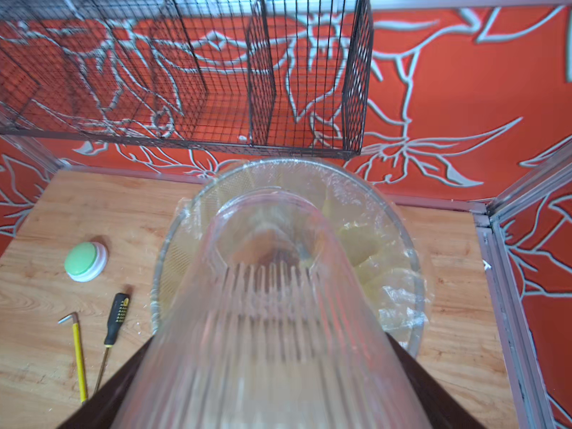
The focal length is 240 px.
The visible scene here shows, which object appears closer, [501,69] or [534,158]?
[501,69]

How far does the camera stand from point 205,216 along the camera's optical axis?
0.940 ft

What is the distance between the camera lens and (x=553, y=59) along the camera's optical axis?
0.32 meters

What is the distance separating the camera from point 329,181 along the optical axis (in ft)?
0.96

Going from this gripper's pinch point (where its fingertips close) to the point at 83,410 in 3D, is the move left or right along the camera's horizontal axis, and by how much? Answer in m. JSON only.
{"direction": "left", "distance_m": 0.046}

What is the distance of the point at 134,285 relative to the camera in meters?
0.52

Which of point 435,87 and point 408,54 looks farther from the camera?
point 435,87

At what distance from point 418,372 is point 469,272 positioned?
0.54 metres

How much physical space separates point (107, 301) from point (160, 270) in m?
0.40

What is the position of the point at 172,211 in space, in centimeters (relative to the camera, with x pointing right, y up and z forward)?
(-29.2, 0.7, 59.6)

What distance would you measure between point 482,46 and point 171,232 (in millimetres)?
432

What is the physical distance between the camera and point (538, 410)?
439mm

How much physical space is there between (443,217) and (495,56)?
0.32m

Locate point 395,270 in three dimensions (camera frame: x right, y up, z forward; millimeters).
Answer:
(100, -48, 231)

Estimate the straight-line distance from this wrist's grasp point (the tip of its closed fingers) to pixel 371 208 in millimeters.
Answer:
205

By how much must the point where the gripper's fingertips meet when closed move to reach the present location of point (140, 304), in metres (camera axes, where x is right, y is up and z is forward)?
(-0.309, -0.132, 0.405)

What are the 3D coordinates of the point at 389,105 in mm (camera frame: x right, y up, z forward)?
(168, 166, 400)

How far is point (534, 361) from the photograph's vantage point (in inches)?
18.16

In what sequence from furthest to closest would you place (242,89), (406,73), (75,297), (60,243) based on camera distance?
1. (60,243)
2. (75,297)
3. (242,89)
4. (406,73)

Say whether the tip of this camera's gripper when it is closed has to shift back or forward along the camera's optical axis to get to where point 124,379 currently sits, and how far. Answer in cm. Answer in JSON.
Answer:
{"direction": "back", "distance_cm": 2.9}

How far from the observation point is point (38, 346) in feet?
1.55

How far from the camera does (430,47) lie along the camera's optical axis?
319 millimetres

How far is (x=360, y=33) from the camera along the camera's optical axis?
268mm

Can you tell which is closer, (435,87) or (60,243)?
(435,87)

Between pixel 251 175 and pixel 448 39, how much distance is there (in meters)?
0.29

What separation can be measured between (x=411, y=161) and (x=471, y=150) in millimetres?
97

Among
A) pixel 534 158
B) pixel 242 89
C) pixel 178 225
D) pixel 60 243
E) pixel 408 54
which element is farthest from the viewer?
pixel 60 243
